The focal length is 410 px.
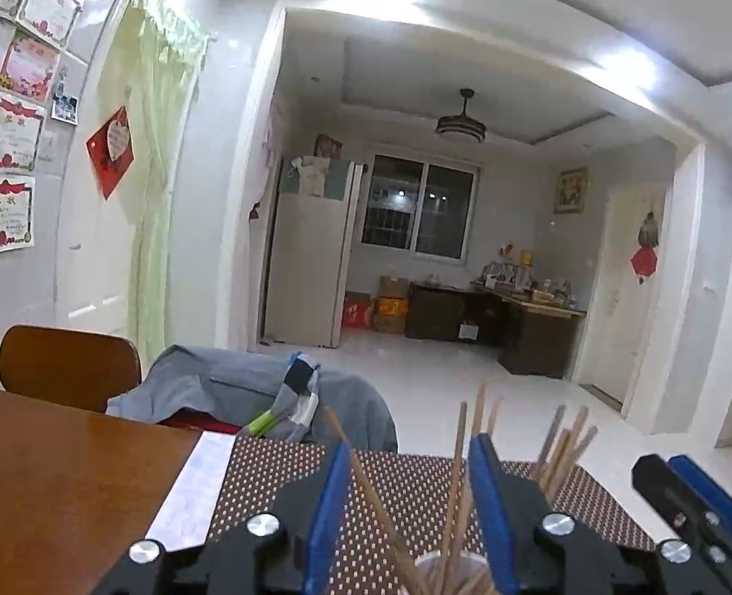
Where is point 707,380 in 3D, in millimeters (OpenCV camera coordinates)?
(2960, 640, 2540)

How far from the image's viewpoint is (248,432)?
0.636 m

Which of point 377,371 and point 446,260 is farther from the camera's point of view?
point 446,260

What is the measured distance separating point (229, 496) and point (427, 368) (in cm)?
331.8

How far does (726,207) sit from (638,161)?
101.1 cm

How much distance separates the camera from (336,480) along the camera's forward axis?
3.63 inches

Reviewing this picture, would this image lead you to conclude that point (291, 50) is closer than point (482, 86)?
Yes

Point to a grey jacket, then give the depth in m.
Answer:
[246, 386], 0.689 m

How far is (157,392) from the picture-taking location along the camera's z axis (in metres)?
0.644

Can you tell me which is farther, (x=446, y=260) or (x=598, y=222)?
(x=446, y=260)

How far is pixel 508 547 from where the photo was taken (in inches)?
2.41

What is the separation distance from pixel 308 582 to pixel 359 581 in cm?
33.2

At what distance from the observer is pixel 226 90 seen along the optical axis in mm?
2005

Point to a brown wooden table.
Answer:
[9,498]

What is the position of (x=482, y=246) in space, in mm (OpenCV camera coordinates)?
(1460, -662, 4965)

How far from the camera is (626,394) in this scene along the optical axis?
2917mm

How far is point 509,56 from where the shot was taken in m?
2.193

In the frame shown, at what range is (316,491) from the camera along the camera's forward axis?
0.087m

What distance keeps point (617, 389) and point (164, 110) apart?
415.1 centimetres
